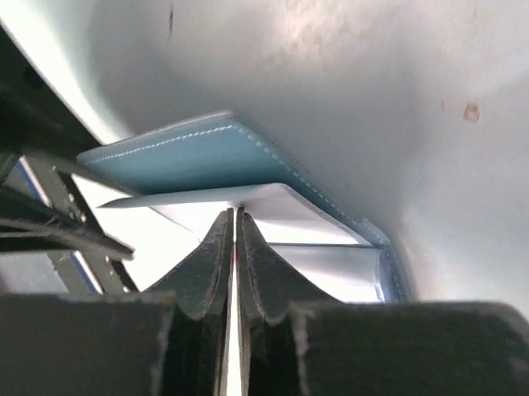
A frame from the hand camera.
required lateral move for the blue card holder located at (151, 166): Left.
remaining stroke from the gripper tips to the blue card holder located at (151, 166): 13 millimetres.
